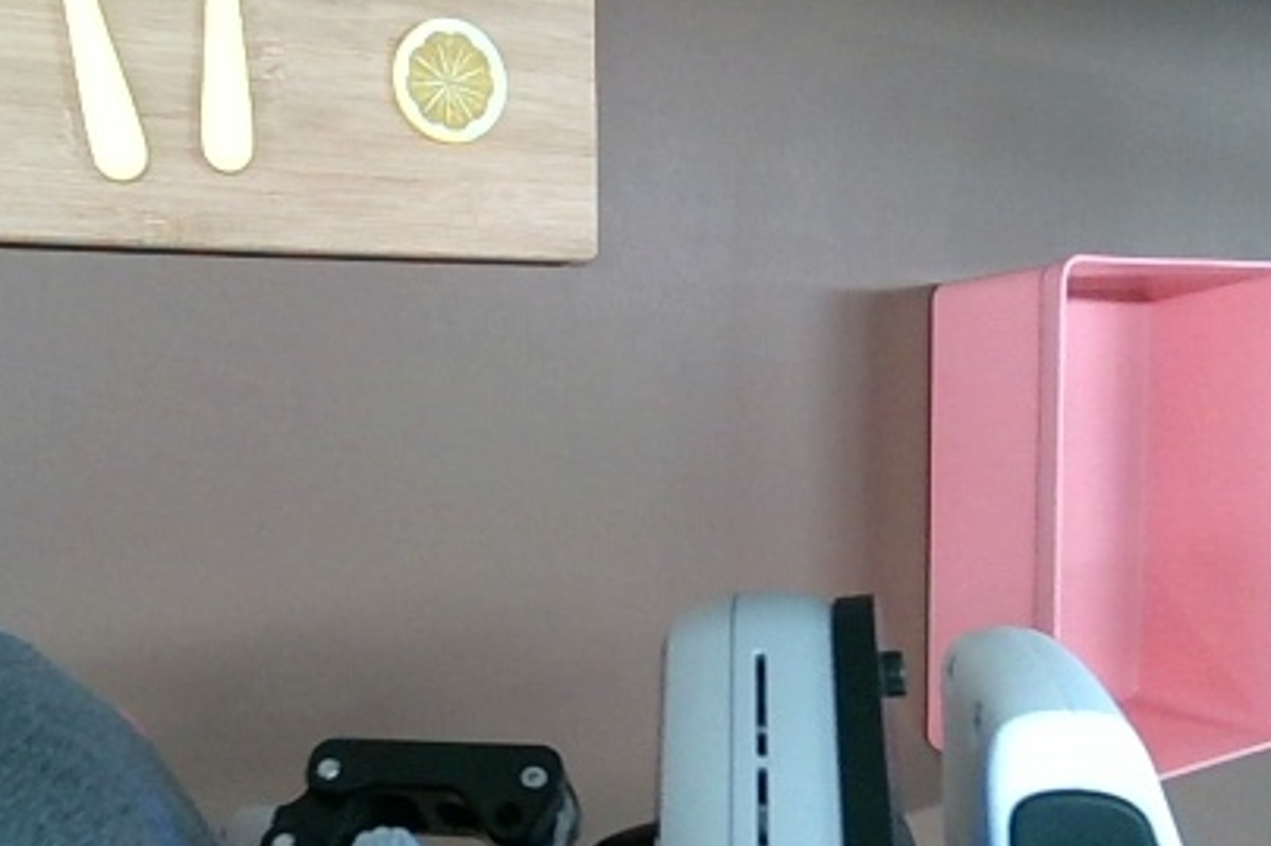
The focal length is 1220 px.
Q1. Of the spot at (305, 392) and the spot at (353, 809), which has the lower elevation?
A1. The spot at (305, 392).

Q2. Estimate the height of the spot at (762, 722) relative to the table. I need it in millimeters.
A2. 384mm.

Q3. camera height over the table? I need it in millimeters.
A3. 554mm.

